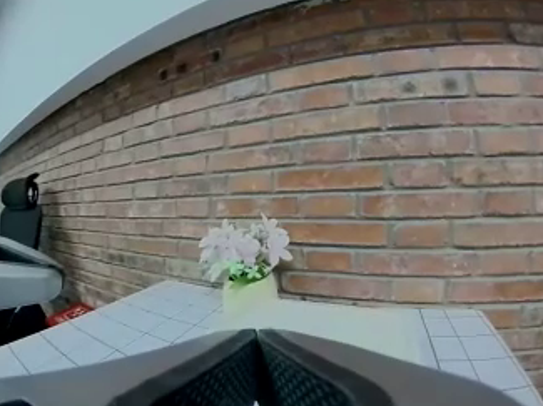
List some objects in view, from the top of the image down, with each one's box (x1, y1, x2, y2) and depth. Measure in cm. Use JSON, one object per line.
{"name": "white flower bouquet", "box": [199, 214, 292, 284], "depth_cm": 48.8}
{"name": "light green flower pot", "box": [222, 274, 277, 316], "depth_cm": 49.4}

